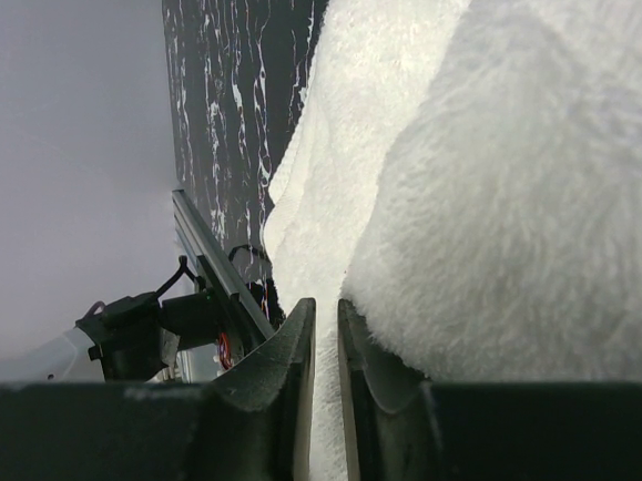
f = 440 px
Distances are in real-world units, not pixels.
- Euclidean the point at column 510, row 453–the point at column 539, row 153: 7.9 centimeters.
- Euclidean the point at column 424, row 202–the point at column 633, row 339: 5.5 centimeters.
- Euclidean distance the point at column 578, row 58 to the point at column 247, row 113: 28.4 centimeters.
